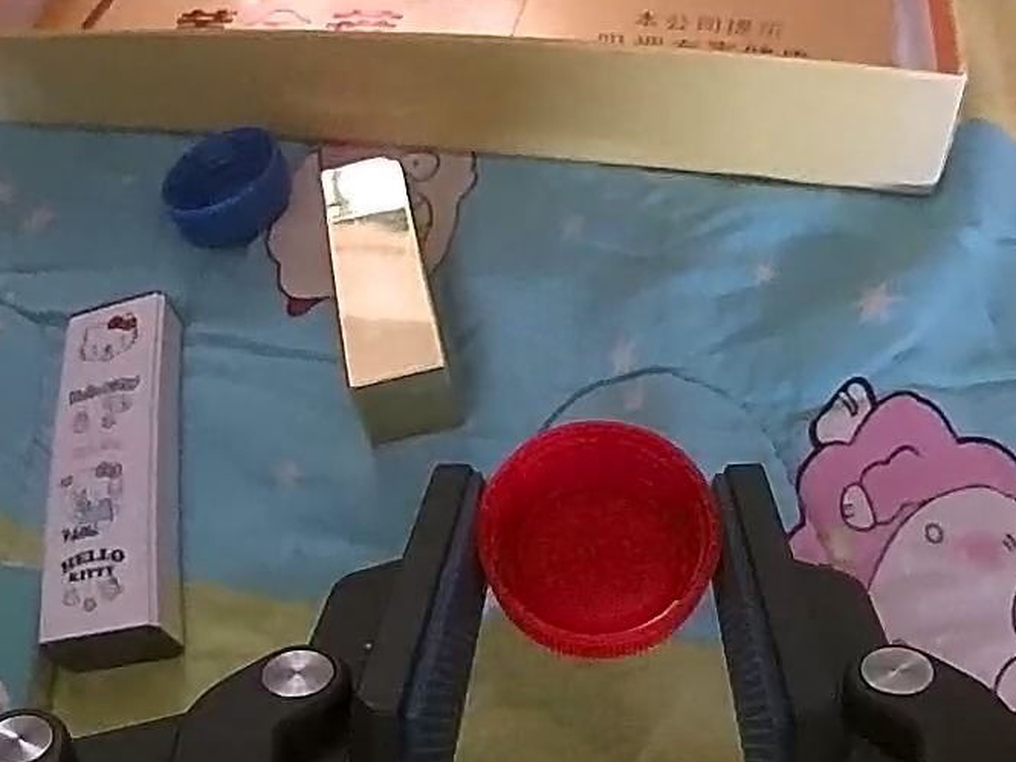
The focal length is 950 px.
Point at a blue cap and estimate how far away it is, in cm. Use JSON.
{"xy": [228, 185], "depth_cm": 21.0}
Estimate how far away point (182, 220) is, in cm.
19.8
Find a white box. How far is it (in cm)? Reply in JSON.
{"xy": [109, 605], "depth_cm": 13.3}
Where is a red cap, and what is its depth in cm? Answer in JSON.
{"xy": [602, 529], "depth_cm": 11.1}
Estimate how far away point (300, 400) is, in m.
0.175
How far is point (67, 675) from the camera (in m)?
0.134
